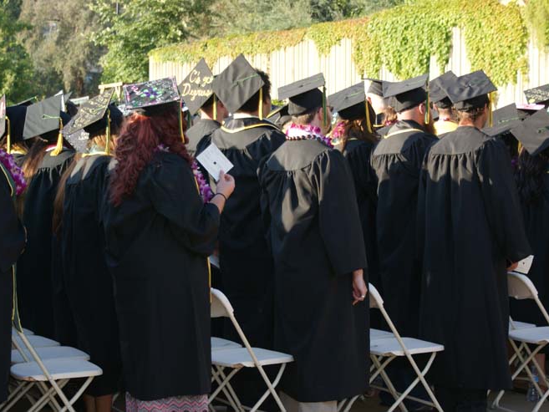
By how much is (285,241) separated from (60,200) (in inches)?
56.5

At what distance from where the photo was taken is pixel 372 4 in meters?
30.3

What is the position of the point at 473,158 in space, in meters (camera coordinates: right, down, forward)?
(1.18, -0.28, 5.39)

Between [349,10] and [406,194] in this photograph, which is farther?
[349,10]

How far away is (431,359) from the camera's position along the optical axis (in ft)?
17.1

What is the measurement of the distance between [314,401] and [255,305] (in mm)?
1031

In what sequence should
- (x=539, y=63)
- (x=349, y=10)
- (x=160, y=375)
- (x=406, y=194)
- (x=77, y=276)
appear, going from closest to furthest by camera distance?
(x=160, y=375), (x=77, y=276), (x=406, y=194), (x=539, y=63), (x=349, y=10)

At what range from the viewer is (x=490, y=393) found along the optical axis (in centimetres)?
658

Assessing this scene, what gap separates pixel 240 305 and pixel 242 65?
1641 mm

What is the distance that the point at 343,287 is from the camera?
4.97 metres

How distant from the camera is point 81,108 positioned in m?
5.40

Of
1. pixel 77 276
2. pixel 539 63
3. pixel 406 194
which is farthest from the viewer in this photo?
pixel 539 63

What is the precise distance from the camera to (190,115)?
8466 mm

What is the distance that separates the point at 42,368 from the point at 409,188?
2.89 meters

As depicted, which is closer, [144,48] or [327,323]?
[327,323]

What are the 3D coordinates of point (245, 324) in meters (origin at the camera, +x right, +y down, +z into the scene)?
(-0.19, 0.76, 5.82)

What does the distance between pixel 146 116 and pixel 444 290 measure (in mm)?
2233

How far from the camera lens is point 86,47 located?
169 feet

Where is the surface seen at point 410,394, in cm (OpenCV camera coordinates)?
(94, 130, 624)

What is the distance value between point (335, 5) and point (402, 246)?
26.7m

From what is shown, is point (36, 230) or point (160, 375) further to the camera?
point (36, 230)

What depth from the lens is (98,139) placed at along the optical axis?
5.38 metres

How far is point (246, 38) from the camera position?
24.3m
